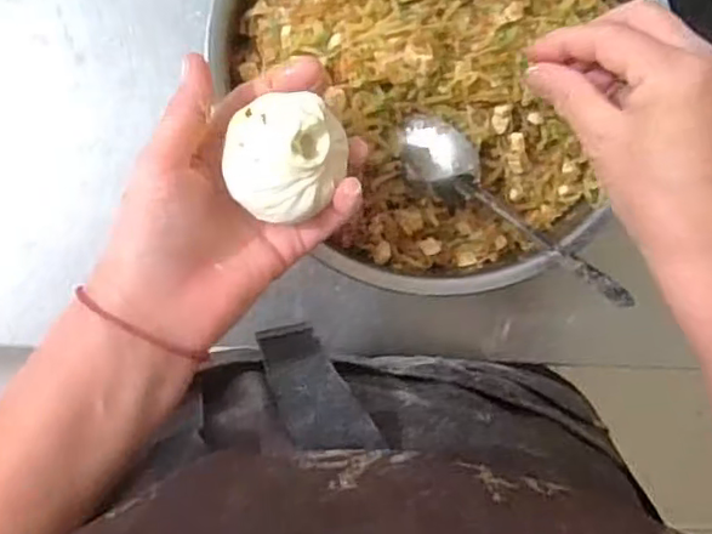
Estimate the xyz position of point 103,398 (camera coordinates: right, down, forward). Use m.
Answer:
(-0.105, 0.054, 0.295)

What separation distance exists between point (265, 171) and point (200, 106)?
0.132 feet

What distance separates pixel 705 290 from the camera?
328 mm

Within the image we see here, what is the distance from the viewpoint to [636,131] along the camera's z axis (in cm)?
33.2

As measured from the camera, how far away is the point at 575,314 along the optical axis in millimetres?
511

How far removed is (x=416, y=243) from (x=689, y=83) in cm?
16.7

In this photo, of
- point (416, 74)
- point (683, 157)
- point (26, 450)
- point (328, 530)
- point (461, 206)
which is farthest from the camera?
point (461, 206)

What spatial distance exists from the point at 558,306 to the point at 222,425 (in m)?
0.278

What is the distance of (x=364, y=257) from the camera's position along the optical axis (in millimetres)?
432

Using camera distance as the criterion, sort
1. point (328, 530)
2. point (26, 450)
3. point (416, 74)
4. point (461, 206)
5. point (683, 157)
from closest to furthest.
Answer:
point (328, 530) < point (26, 450) < point (683, 157) < point (416, 74) < point (461, 206)

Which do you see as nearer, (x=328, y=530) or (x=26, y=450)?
(x=328, y=530)

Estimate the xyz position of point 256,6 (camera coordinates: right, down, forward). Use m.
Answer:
(-0.059, -0.152, 0.415)

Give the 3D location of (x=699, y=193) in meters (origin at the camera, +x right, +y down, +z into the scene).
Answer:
(0.146, -0.032, 0.326)

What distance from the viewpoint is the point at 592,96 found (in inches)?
13.77

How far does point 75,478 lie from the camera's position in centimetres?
29.2

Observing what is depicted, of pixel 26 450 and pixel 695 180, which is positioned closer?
pixel 26 450

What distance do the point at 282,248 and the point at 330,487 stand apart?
141mm

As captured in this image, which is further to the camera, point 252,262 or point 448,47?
point 448,47

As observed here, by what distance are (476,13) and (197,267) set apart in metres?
0.213

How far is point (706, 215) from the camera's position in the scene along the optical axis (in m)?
0.326

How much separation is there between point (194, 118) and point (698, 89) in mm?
216

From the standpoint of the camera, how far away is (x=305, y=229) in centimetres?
34.1

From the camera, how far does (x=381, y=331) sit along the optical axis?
49.4 centimetres
